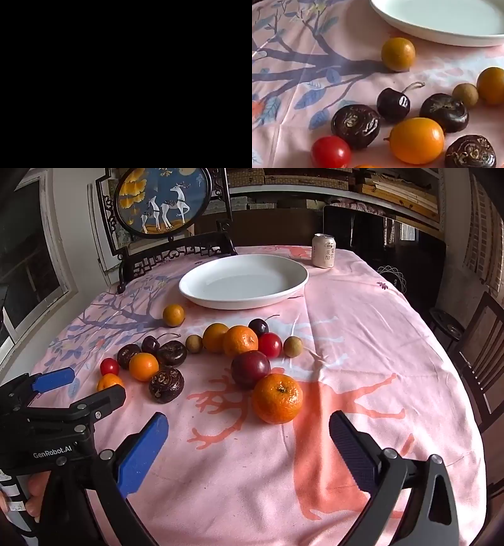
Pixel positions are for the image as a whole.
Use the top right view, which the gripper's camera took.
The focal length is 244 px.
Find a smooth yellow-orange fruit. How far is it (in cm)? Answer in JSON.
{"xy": [417, 140], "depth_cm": 17.0}
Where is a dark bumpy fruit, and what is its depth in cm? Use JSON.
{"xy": [470, 161], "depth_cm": 16.7}
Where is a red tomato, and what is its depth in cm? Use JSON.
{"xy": [330, 155], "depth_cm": 16.5}
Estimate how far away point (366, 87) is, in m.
0.243
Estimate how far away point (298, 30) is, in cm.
32.9
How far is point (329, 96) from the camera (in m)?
0.235
